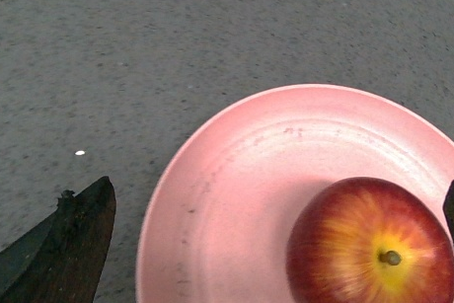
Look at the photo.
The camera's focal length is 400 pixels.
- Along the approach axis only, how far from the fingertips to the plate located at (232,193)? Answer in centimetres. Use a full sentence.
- Along the gripper's pointing direction, the plate lies ahead of the fingertips by 10.7 centimetres.
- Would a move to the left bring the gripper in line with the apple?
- no
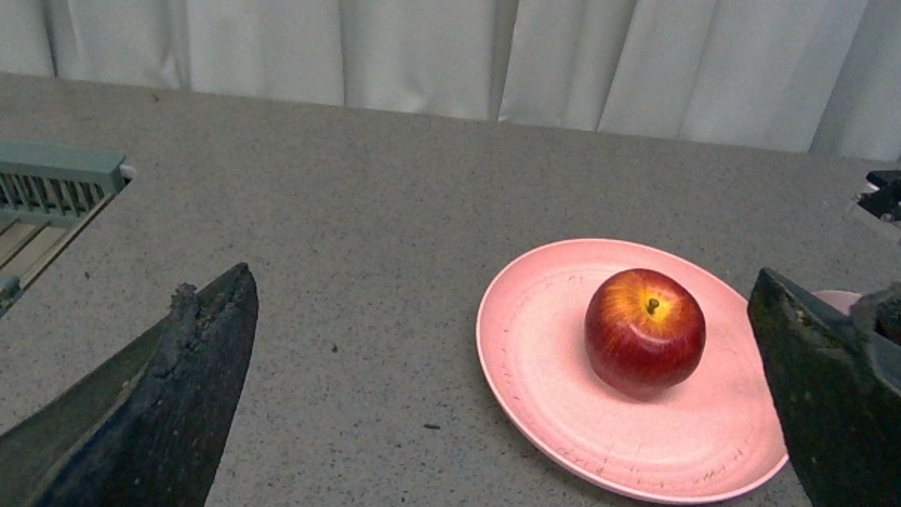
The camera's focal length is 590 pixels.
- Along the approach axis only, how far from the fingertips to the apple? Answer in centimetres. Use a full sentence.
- Along the gripper's pointing direction, the apple lies ahead of the fingertips by 20.4 centimetres.
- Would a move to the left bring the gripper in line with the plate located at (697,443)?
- no
